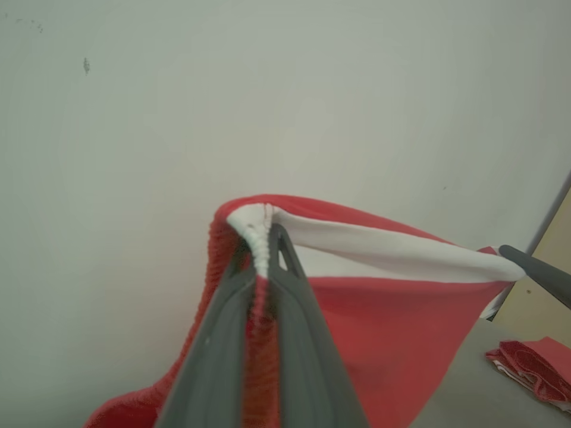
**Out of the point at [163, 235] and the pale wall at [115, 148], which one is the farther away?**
Of the point at [163, 235] and the pale wall at [115, 148], the more remote from the camera is the point at [163, 235].

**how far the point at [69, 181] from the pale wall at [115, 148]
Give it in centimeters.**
The actual distance between the point at [69, 181] and the pale wall at [115, 148] is close to 4.4 cm.

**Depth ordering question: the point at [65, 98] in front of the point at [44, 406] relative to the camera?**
Yep.

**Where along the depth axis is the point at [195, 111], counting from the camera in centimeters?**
Seen from the camera, the point at [195, 111] lies at a depth of 25.2 cm.

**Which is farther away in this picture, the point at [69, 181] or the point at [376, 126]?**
Between the point at [69, 181] and the point at [376, 126], the more distant from the lens is the point at [376, 126].

